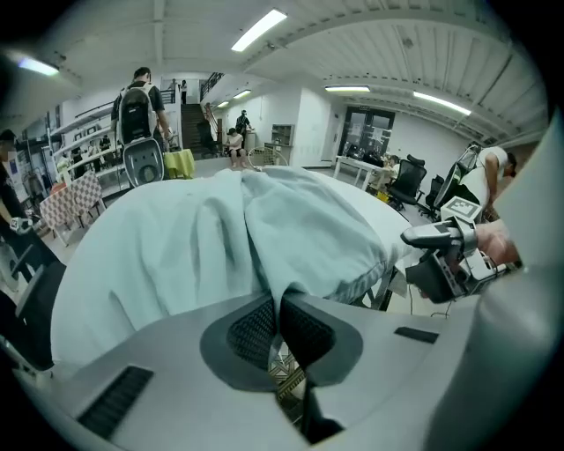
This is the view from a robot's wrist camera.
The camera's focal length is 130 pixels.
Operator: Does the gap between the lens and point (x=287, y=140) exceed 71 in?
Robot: yes
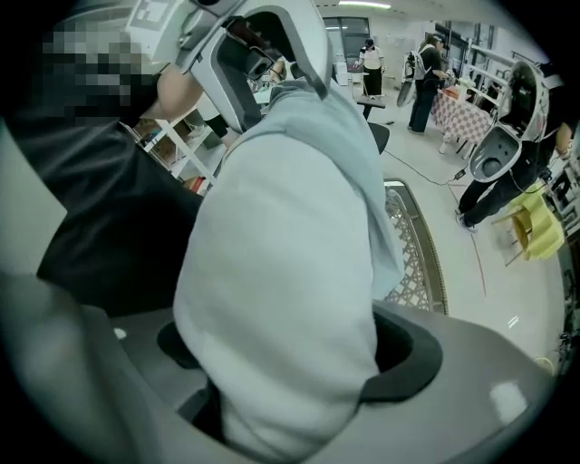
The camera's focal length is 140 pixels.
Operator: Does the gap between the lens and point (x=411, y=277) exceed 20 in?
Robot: no
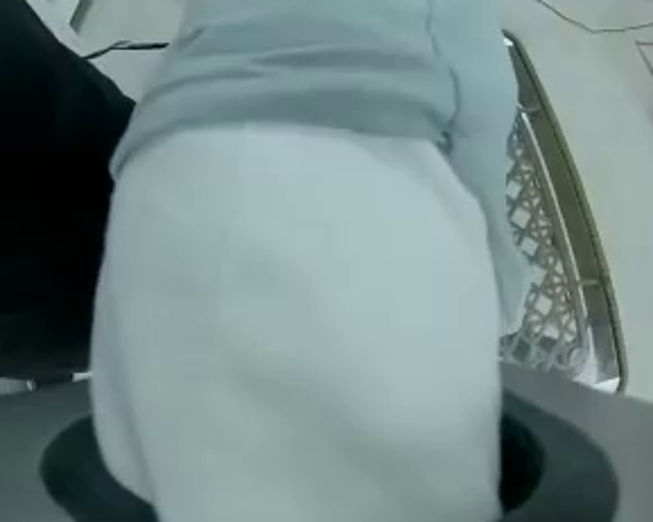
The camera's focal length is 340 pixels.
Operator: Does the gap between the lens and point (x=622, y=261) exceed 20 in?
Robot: yes
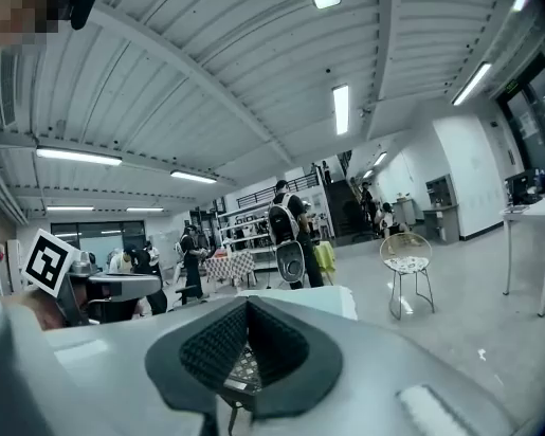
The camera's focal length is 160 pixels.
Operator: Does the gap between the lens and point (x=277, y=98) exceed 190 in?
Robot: no
